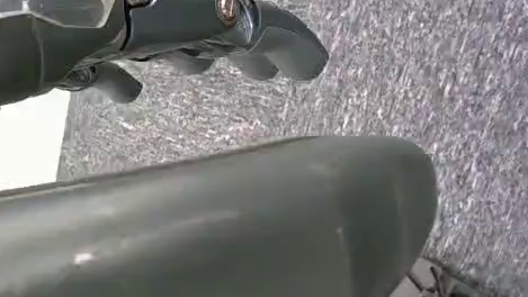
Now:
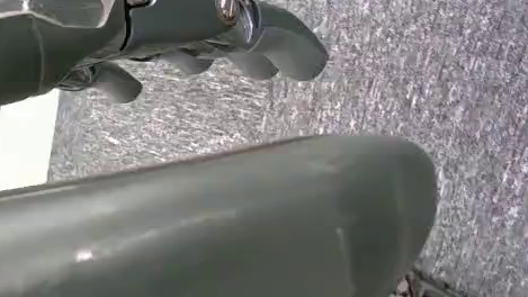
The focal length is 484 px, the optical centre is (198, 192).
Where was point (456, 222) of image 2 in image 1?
[488, 217]
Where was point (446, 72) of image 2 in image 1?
[483, 59]
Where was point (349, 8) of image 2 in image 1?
out of view
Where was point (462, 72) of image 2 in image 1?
[500, 59]
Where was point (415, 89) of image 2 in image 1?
[449, 77]
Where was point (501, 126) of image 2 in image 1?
out of view
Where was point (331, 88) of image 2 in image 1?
[358, 75]
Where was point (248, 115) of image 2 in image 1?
[269, 101]
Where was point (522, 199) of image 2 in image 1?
out of view
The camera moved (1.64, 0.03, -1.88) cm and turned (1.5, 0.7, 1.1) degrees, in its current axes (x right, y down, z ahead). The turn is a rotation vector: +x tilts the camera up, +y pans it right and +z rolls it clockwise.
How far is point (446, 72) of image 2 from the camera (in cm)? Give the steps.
In image 1: (483, 59)
Lens distortion: small
Corrected for the turn = (483, 59) rotated by (-1.5, -0.7, -1.1) degrees = (471, 68)
Parallax in x = 471 - 446 = 25 px
Pixels from centre = 471 - 198 = 273 px
Depth = (focal length · move right - pixels from centre · move ahead) / parallax = (484 · 1.64 - 273 · (-1.88)) / 25 = (793.76 - (-513.24)) / 25 = 1307 / 25 = 52.3 cm
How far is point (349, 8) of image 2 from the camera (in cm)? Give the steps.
In image 1: out of view, so can't triangulate
Depth ≈ 59.3 cm
